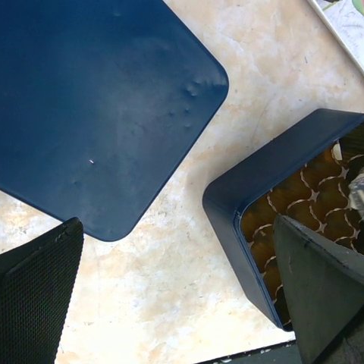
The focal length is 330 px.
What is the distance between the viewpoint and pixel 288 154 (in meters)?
0.308

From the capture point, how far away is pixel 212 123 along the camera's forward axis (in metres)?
0.309

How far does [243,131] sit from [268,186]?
0.232 feet

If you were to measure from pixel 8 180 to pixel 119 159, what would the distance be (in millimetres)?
84

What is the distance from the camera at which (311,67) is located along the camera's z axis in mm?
341

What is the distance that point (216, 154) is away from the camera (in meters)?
0.320

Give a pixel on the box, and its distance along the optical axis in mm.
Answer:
(254,197), 280 mm

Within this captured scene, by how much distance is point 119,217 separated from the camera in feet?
0.930

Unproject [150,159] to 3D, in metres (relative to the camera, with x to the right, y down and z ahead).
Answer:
(-0.028, -0.019, 0.280)

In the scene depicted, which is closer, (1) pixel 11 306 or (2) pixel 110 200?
(1) pixel 11 306

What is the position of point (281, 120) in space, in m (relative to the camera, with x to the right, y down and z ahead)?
(0.103, -0.064, 0.344)

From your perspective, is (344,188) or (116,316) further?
(344,188)

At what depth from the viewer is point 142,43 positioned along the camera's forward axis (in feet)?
0.824

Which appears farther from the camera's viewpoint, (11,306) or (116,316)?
(116,316)

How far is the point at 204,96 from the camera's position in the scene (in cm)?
28.6

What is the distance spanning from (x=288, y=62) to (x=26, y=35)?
238 millimetres

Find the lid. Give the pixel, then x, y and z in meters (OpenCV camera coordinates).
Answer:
(64, 106), at (-0.087, -0.055, 0.239)

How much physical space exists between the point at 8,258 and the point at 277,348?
0.457 metres

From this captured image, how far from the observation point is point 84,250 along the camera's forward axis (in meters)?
0.288
